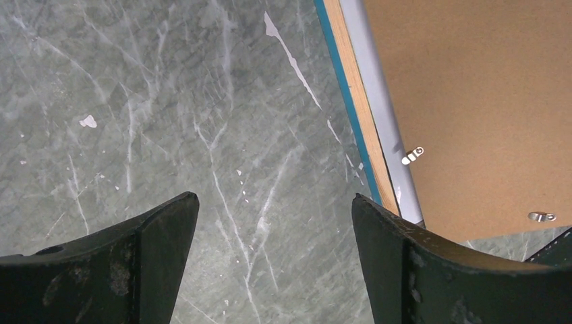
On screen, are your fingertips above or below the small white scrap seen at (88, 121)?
below

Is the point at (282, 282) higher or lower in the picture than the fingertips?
lower

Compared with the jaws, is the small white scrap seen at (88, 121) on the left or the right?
left

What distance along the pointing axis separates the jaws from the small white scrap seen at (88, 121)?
0.102 metres

